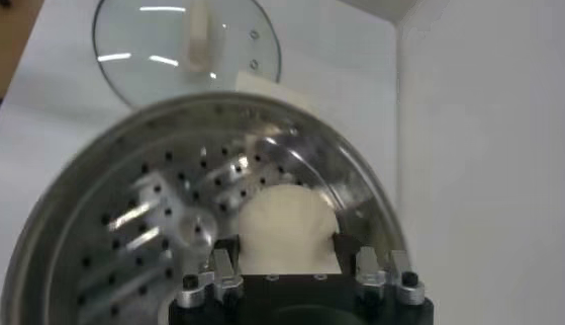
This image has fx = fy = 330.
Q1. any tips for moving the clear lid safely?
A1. Lift it by its handle and set it down gently, since it looks like glass.

Q2. Of the perforated tray at (x=128, y=258) and the point at (x=176, y=47), which sits deeper in the scene?
A2. The point at (x=176, y=47).

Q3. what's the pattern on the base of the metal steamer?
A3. Lots of small round holes

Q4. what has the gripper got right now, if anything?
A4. A pale, rounded, bun-like item appears to be between its jaws.

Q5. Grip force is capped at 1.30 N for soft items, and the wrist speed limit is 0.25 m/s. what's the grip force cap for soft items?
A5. 1.30 N

